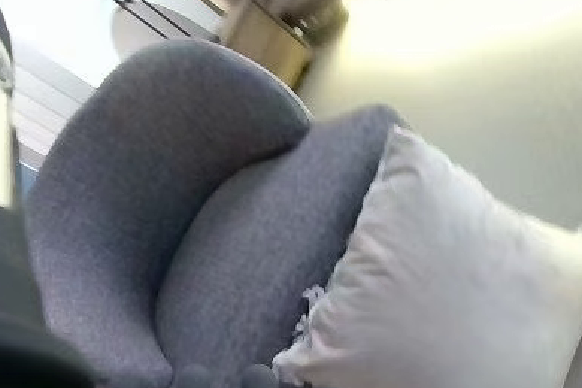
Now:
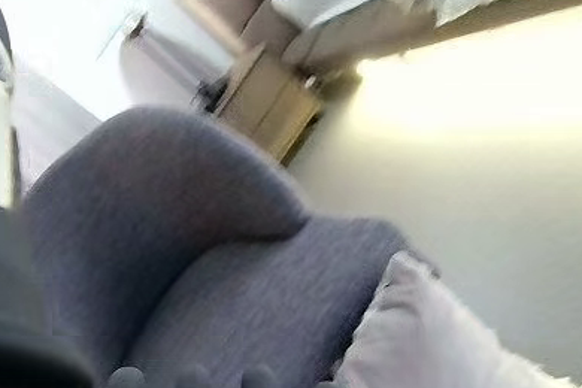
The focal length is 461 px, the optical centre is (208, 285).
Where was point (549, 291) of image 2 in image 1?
[542, 166]
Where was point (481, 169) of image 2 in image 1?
[471, 74]
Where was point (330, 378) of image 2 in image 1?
[343, 248]
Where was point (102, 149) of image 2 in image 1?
[111, 98]
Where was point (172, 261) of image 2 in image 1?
[188, 199]
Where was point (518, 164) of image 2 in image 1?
[505, 62]
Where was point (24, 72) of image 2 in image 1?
[23, 53]
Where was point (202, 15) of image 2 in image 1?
out of view
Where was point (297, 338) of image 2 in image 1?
[312, 220]
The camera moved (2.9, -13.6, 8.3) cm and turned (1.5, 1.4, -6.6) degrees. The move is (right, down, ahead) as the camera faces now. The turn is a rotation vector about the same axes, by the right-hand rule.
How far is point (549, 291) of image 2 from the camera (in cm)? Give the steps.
Match in image 1: (542, 166)
Lens distortion: too large to triangulate
Depth ≈ 81.3 cm
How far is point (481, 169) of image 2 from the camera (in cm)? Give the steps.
Match in image 1: (471, 74)
Lens distortion: too large to triangulate
Depth ≈ 108.7 cm
